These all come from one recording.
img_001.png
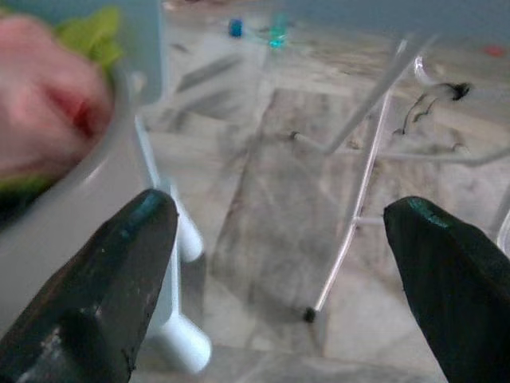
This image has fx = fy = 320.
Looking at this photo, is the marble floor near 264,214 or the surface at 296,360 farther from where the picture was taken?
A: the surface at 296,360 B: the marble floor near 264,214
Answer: B: the marble floor near 264,214
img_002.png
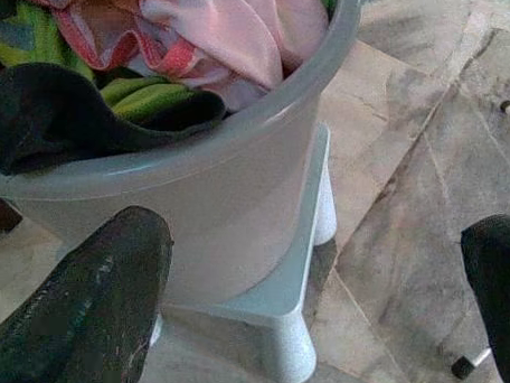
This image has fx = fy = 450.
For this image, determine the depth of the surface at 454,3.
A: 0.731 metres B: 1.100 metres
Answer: B: 1.100 metres
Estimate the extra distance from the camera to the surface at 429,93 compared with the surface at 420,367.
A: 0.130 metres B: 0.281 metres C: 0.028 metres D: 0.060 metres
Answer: B: 0.281 metres
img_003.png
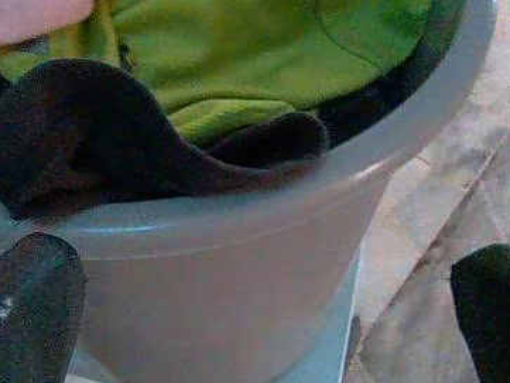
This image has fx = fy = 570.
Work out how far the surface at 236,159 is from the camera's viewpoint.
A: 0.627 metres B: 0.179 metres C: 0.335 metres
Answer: B: 0.179 metres
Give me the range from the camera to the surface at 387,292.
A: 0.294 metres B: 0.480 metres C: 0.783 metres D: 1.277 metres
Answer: C: 0.783 metres
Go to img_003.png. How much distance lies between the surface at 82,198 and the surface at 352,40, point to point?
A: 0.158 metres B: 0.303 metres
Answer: A: 0.158 metres
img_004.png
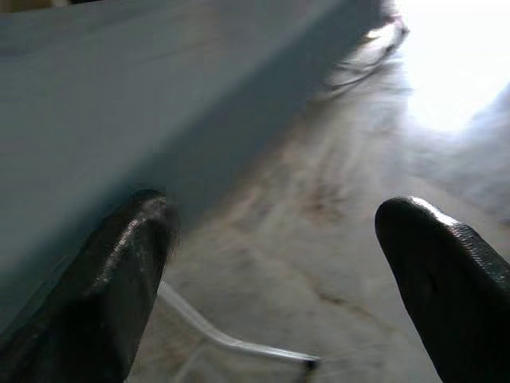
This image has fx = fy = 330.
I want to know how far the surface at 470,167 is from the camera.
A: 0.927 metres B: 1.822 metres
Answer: A: 0.927 metres
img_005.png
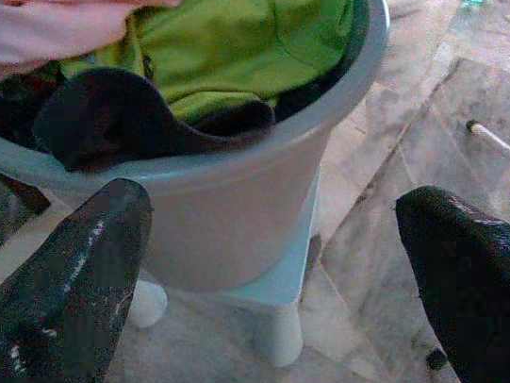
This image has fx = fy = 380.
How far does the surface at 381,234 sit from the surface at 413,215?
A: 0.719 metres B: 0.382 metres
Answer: A: 0.719 metres
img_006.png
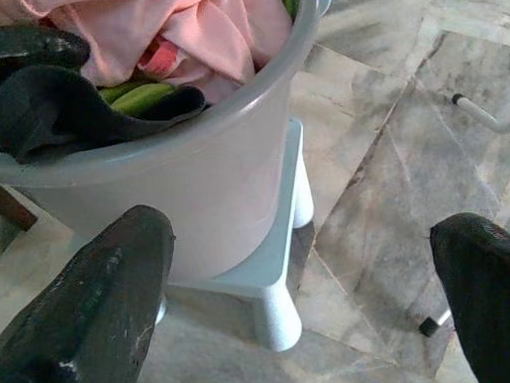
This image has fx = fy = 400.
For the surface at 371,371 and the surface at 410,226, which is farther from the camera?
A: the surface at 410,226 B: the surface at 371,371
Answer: A: the surface at 410,226
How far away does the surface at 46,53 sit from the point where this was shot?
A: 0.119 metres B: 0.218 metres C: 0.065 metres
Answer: B: 0.218 metres
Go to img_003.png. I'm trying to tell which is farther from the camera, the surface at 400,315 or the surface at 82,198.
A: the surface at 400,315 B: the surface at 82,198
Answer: A: the surface at 400,315
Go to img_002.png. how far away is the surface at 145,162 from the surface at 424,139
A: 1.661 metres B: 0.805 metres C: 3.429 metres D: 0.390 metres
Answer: B: 0.805 metres
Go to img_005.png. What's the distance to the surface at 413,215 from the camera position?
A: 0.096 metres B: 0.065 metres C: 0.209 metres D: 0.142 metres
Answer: A: 0.096 metres
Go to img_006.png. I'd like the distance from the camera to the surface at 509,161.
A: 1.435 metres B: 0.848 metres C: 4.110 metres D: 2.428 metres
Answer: B: 0.848 metres
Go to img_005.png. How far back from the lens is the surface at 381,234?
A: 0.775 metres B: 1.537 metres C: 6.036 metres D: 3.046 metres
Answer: A: 0.775 metres
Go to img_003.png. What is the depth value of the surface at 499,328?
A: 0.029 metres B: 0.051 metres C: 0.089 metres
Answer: C: 0.089 metres
